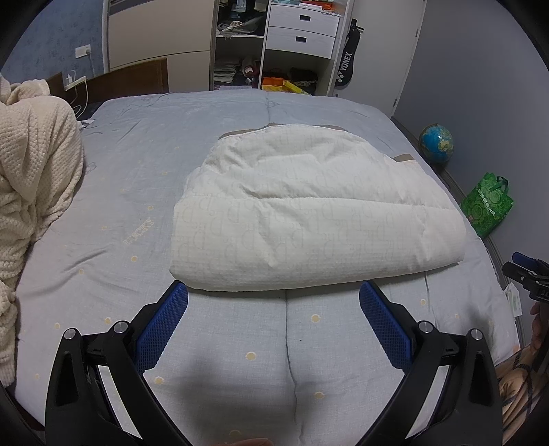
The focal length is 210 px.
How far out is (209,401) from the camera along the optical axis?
0.586 ft

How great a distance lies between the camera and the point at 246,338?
0.241 metres

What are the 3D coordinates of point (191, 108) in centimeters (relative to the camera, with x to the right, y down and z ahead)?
(-33.2, -46.6, 70.7)

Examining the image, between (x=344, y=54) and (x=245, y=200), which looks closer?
(x=245, y=200)

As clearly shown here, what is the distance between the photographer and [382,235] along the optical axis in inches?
10.17

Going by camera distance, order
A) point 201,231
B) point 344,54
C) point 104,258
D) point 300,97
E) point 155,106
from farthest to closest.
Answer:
point 344,54 > point 300,97 > point 155,106 > point 104,258 > point 201,231

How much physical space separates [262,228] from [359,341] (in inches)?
8.15

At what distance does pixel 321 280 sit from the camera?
258 mm

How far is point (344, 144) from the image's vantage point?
1.077 ft

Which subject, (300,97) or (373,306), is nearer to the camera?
(373,306)

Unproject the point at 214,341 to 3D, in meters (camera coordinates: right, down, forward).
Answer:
(-0.076, 0.148, 0.232)

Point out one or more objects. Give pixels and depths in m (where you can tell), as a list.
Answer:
- bunched cream knitted blanket [31,192]
- grey bed [120,206]: 0.368 m
- cream quilted comforter [308,206]: 0.253 m

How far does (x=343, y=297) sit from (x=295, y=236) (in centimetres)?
13.1

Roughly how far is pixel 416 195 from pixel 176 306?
0.372 meters

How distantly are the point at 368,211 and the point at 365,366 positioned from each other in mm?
217

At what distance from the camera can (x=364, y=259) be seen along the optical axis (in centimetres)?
25.3

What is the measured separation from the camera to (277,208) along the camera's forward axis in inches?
9.83

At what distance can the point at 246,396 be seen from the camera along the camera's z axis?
0.627 ft
